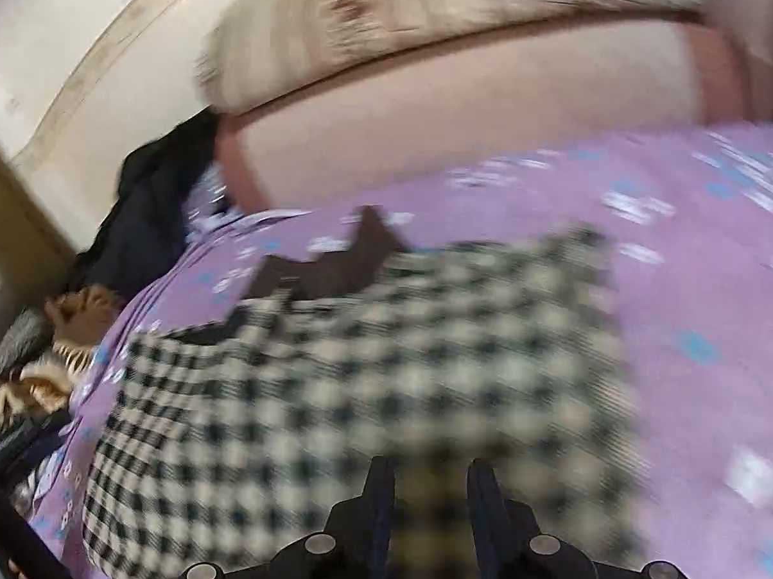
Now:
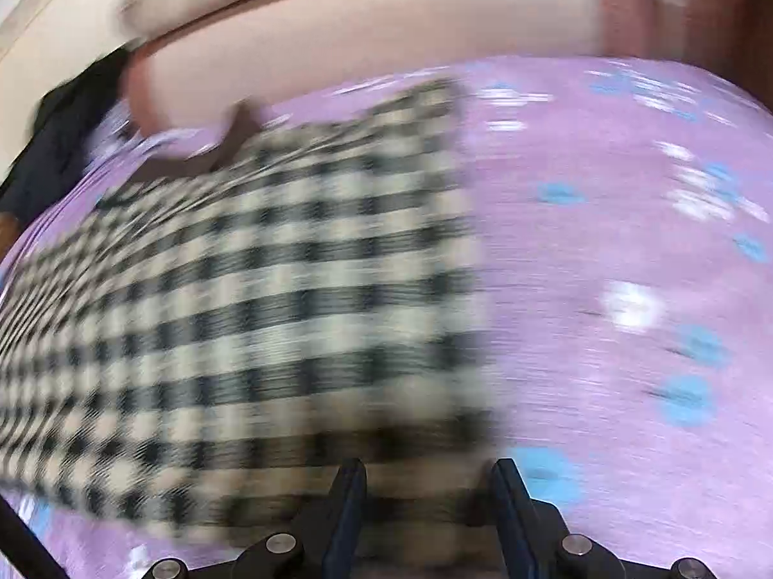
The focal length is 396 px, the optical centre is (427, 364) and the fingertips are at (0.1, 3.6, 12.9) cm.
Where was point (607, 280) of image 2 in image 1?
[737, 448]
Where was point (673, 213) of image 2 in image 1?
out of view
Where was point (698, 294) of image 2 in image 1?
out of view
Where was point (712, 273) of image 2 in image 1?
out of view
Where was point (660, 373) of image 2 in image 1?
[768, 538]
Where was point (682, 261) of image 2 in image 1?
out of view
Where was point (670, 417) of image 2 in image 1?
[766, 573]
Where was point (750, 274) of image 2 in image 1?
out of view
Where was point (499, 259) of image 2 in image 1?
[649, 431]
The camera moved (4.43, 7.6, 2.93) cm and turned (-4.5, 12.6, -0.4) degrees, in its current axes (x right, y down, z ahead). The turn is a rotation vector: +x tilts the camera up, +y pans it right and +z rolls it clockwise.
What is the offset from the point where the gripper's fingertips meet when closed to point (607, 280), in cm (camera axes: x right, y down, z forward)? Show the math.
Same point in image 1: (737, 448)
Lens distortion: too large to triangulate
Depth ≈ 17.6 cm
Right of the camera ≈ 8.8 cm
Down from the camera ≈ -4.1 cm
Offset = (right, down, depth) - fingertips = (8.8, -4.1, 17.6) - (0.1, 3.6, 12.9) = (8.7, -7.7, 4.7) cm
Is that point where the fingertips would close? no
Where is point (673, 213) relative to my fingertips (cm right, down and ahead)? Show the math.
Same point in image 1: out of view, so can't triangulate
Depth ≈ 19.3 cm
Right of the camera ≈ 14.9 cm
Down from the camera ≈ -9.1 cm
Offset = (right, down, depth) - fingertips = (14.9, -9.1, 19.3) - (0.1, 3.6, 12.9) = (14.8, -12.7, 6.4) cm
Is that point where the fingertips would close? no
